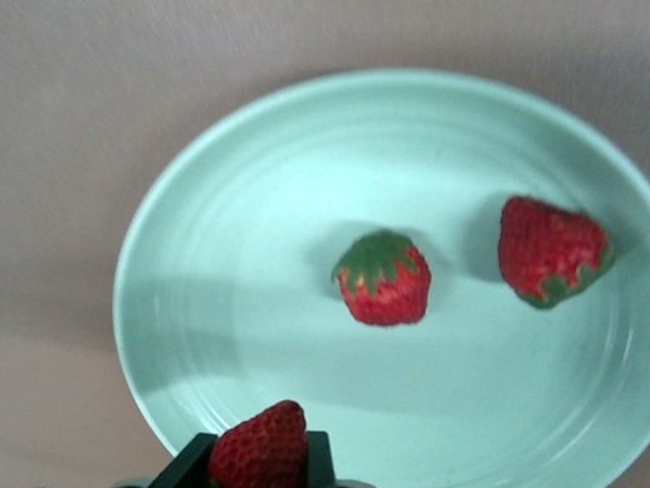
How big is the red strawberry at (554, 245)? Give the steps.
Physical span ≈ 3.1 cm
Opposite edges: (536, 306), (565, 210)
Span in pixels = √((565 − 536)² + (306 − 210)²) = 100 px
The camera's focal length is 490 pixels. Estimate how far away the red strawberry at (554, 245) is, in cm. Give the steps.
Depth = focal length × physical span / span in pixels = 490 × 3.1 / 100 = 15.2 cm
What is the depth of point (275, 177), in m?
0.171
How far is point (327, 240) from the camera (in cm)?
18.1
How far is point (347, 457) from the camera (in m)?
0.224
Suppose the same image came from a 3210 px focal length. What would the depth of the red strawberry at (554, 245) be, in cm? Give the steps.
Depth = focal length × physical span / span in pixels = 3210 × 3.1 / 100 = 99.5 cm
